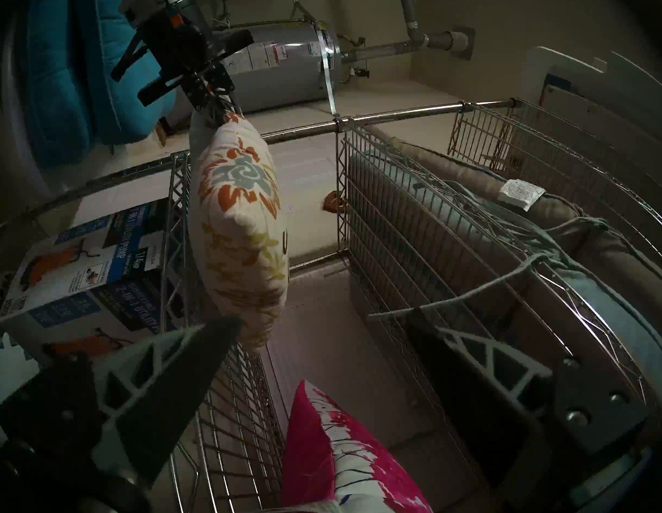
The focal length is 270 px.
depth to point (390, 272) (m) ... 0.621
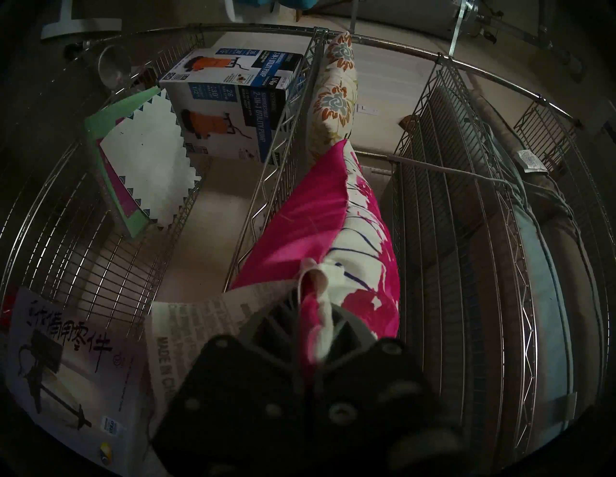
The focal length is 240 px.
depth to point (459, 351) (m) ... 0.378
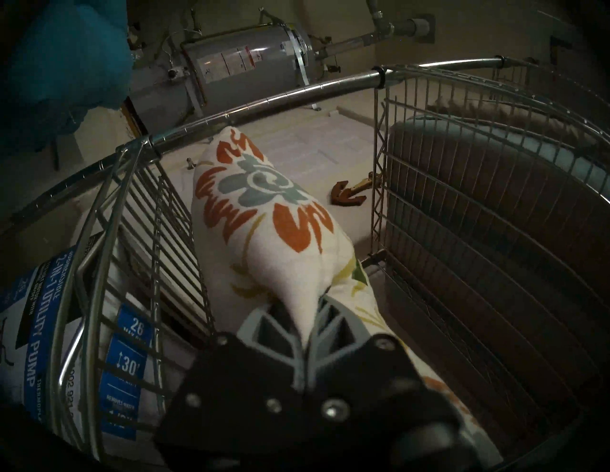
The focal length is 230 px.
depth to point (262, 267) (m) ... 0.097
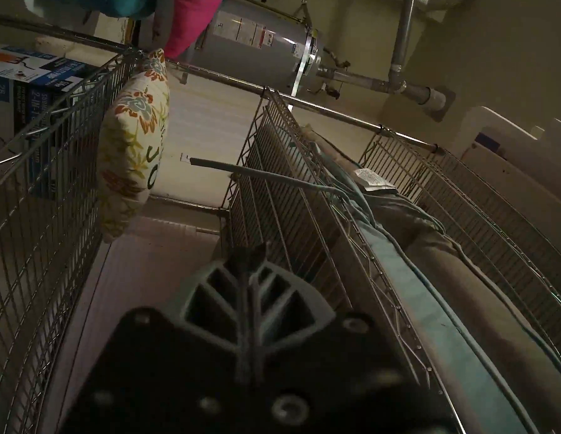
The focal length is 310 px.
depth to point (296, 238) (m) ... 0.511
